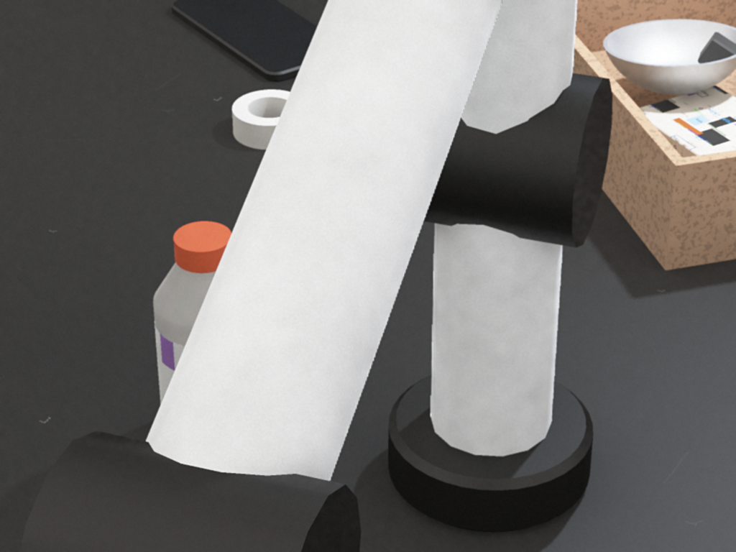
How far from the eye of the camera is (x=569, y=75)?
87.6 centimetres

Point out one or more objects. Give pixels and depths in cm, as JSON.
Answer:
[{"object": "phone", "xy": [252, 32], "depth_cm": 145.3}, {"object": "bowl", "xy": [669, 51], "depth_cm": 136.9}]

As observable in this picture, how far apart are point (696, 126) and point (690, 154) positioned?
0.033 meters

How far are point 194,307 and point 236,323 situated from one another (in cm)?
34.5

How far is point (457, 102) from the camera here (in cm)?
70.5

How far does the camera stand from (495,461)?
971 millimetres

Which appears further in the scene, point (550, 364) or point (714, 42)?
point (714, 42)

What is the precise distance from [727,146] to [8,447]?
0.518 m

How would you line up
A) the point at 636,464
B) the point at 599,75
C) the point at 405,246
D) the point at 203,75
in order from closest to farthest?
1. the point at 405,246
2. the point at 636,464
3. the point at 599,75
4. the point at 203,75

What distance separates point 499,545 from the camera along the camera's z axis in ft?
3.182

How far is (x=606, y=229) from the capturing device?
1227 millimetres

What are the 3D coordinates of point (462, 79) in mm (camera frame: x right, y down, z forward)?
(35, -73, 707)

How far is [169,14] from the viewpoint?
4.919ft

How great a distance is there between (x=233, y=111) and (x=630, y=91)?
0.955ft

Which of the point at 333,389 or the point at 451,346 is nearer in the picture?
the point at 333,389

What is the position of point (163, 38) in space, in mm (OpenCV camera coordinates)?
(-157, -183, 1464)

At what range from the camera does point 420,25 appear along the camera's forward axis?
69.7 centimetres

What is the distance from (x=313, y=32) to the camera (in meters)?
1.453
